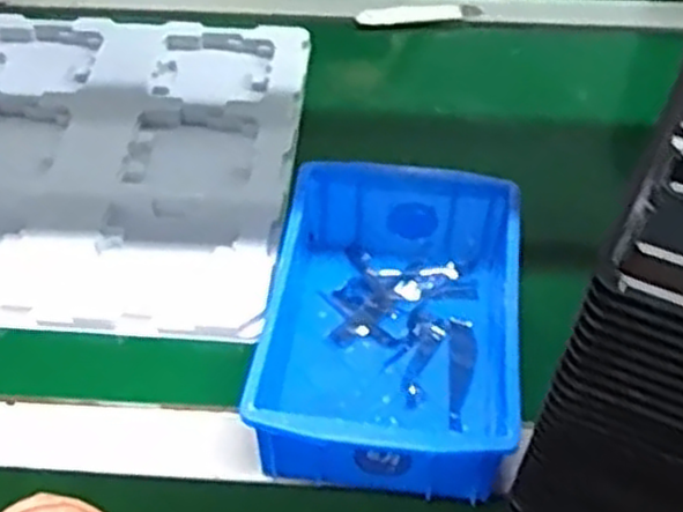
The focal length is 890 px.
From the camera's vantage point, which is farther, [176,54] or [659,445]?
[176,54]

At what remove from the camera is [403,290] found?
0.554 meters

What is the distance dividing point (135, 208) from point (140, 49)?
19.2cm

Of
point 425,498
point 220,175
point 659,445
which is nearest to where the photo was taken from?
point 659,445

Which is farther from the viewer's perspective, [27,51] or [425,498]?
[27,51]

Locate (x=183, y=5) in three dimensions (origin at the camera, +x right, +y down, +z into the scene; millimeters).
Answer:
(-139, -218, 798)

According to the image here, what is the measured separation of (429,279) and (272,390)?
0.127 m

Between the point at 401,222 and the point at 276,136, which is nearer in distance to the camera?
the point at 401,222

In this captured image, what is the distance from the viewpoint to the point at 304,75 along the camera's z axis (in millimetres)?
719

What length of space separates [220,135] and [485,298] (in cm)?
24.0

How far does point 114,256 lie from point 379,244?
0.172m

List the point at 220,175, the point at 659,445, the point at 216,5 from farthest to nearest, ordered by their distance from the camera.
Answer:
the point at 216,5, the point at 220,175, the point at 659,445

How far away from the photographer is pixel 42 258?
1.885ft

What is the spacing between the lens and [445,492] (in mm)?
450

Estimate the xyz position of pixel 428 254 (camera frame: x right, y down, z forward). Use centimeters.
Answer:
(5.5, 0.0, 57.1)

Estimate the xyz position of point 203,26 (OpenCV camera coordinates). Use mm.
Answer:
(-115, -191, 763)

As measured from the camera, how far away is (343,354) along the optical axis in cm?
51.8

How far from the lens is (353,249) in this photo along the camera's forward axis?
1.893 ft

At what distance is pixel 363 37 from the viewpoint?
2.540 ft

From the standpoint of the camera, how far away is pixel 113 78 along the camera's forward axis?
2.319 ft

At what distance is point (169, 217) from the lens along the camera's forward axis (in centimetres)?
60.0

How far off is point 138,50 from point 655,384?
56.9cm

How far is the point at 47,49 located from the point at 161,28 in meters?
0.094
